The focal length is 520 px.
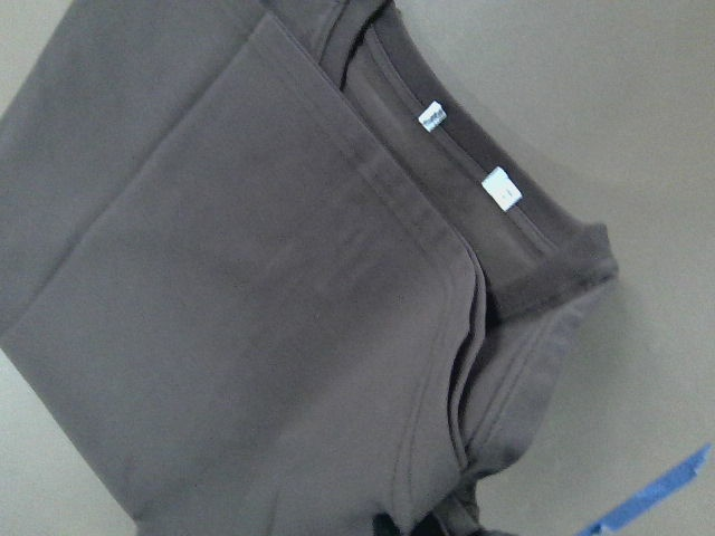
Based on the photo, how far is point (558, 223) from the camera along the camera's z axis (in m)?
0.266

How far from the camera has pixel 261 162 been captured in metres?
0.310

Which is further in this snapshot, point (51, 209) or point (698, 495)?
point (51, 209)

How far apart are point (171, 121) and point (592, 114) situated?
24.4 cm

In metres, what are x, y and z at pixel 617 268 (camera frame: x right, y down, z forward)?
(0.130, 0.001, 0.259)

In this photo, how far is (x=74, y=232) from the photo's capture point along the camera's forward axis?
361 mm

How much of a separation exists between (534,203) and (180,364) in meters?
0.245

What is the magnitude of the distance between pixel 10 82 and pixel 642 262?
16.61 inches

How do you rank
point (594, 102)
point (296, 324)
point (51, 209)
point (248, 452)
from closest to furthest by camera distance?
point (594, 102) < point (296, 324) < point (248, 452) < point (51, 209)

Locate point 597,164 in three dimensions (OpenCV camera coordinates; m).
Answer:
(0.118, -0.051, 0.257)

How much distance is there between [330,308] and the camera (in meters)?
0.309

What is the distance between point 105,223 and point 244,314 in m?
0.119

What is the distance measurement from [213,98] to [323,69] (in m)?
0.072

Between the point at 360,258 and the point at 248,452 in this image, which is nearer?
the point at 360,258

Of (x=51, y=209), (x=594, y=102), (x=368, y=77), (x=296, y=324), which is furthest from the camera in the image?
(x=51, y=209)

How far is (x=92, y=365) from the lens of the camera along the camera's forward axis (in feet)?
1.218

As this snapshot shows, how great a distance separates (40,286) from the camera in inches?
14.85

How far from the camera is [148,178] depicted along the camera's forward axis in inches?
13.24

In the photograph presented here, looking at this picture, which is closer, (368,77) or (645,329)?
(645,329)

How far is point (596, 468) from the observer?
274 mm

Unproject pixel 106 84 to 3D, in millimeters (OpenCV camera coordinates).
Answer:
(-164, -119, 336)

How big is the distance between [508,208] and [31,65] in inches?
13.18

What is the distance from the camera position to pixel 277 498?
1.086 ft
